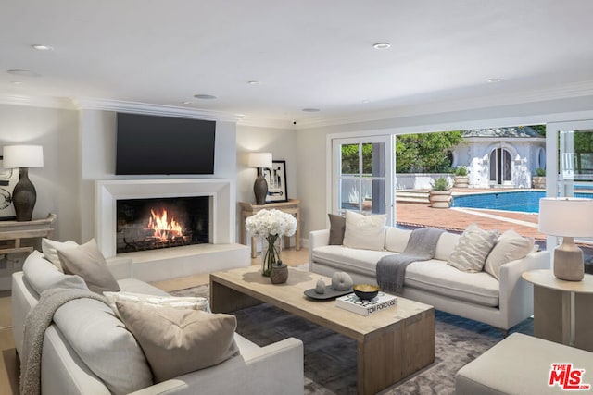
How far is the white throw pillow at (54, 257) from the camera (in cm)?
303.1
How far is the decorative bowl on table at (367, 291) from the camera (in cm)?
285.0
